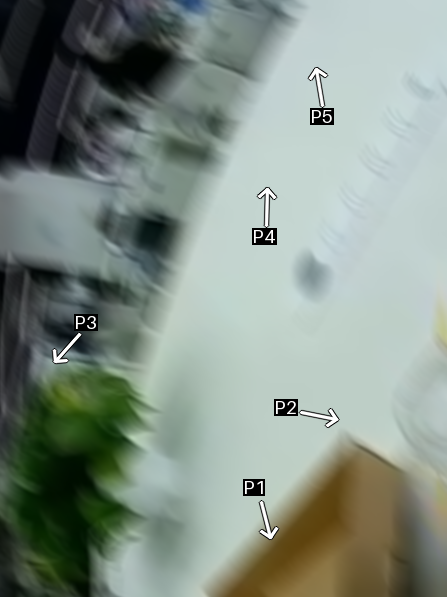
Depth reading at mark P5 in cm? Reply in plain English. Mark P5 sits about 53.4cm away.
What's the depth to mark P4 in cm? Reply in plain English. That's 57.5cm.
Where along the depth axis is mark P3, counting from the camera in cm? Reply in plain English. The depth is 564.9cm.
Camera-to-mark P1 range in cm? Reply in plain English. Close to 27.8cm.
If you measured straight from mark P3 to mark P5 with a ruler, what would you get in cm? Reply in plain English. Around 579.3cm.
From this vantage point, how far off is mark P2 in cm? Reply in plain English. About 31.5cm.
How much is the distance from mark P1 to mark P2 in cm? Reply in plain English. Somewhere around 10.6cm.
